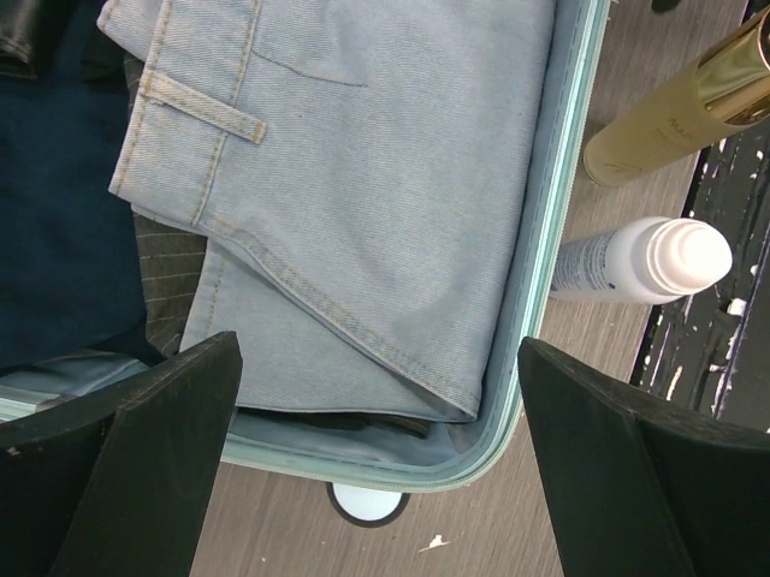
### Pushed sideways the long way to the frame's border, which border does the gold cap located at (x=734, y=71) hit, right or left?
left

### In a horizontally flipped print of this photo, which half, left or right, should you tell a friend to check for the gold cap located at (x=734, y=71)?
left

